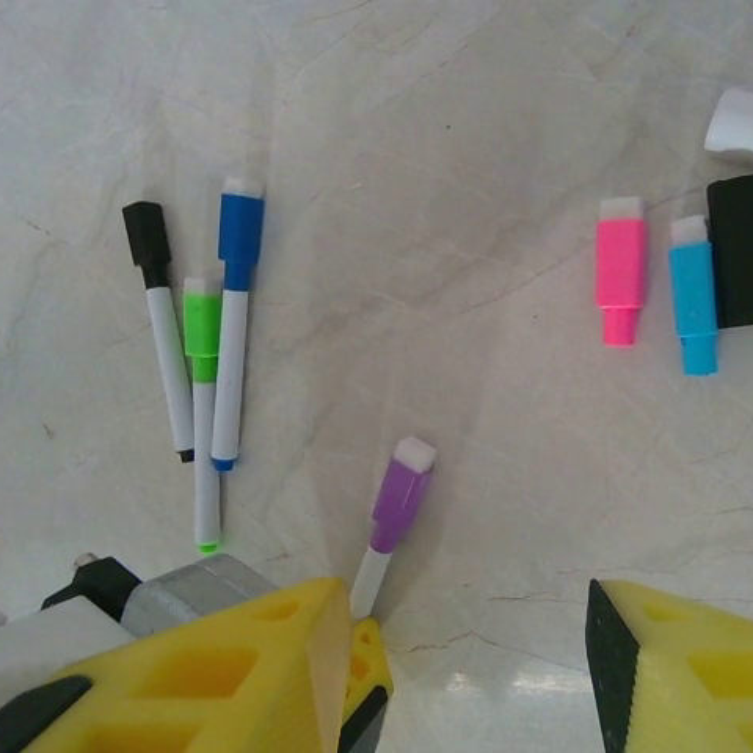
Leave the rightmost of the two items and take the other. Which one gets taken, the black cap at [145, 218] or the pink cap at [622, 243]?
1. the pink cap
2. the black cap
2
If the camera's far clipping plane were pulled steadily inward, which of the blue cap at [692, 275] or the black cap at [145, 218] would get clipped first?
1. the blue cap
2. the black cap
2
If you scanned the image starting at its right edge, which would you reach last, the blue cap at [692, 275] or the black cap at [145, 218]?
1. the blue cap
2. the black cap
2
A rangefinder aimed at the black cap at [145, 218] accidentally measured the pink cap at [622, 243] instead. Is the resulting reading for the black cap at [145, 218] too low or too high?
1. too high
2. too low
2
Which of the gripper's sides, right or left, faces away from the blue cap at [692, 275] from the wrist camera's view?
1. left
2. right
1
